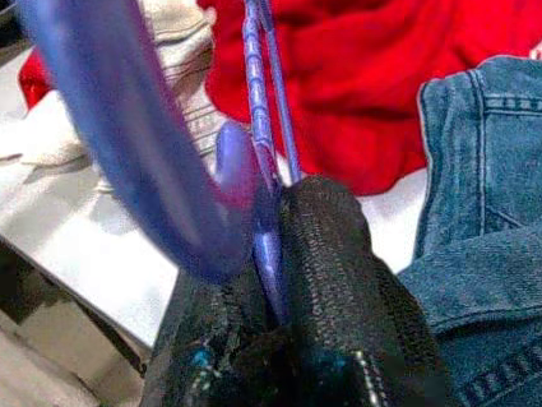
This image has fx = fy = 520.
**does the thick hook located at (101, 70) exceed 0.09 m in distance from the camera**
no

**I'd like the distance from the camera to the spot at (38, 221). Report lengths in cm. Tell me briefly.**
The spot at (38, 221) appears at a camera distance of 33.3 cm.

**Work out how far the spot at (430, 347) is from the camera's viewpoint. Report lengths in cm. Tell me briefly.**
Looking through the camera, the spot at (430, 347) is about 6.6 cm away.

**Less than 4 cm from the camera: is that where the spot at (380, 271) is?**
no

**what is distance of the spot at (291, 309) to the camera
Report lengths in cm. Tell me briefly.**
From the lens, the spot at (291, 309) is about 6.9 cm away.

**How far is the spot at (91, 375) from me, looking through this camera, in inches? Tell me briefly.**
The spot at (91, 375) sits 40.0 in from the camera.

